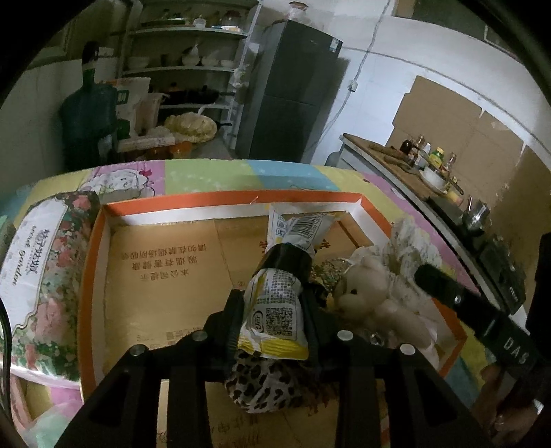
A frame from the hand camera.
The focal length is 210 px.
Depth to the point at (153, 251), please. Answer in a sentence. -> The camera's distance to the point at (153, 251) comes out to 15.3 cm.
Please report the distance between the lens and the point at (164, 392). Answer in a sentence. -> The image puts the point at (164, 392) at a depth of 8.8 cm.
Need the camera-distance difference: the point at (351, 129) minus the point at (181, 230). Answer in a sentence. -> With the point at (181, 230) set to zero depth, the point at (351, 129) sits at 141.3 cm.
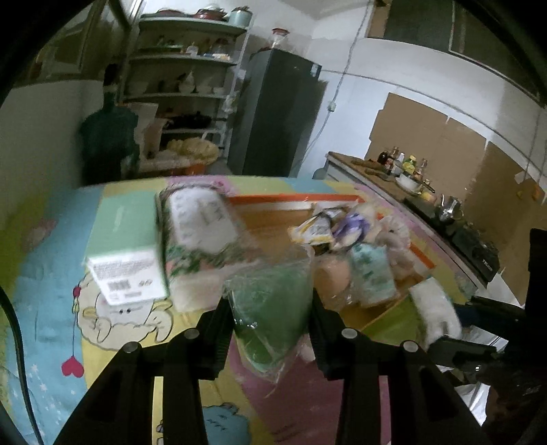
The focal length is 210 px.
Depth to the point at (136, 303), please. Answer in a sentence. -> The camera's distance to the point at (136, 303) comes out to 15.8 cm.
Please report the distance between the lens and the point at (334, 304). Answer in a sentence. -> The image puts the point at (334, 304) at a depth of 19.5 cm.
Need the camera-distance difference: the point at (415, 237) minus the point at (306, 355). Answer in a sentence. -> With the point at (306, 355) set to zero depth, the point at (415, 237) sits at 26.9 cm.
